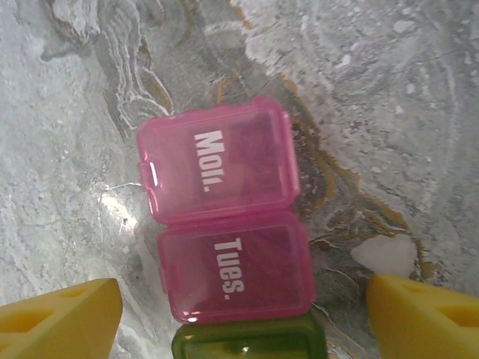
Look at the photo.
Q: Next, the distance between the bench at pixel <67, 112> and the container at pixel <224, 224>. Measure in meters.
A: 0.072 metres
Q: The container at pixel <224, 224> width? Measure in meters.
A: 0.028 metres
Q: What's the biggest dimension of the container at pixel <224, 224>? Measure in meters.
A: 0.041 metres
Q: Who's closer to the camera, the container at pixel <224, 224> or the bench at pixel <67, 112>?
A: The container
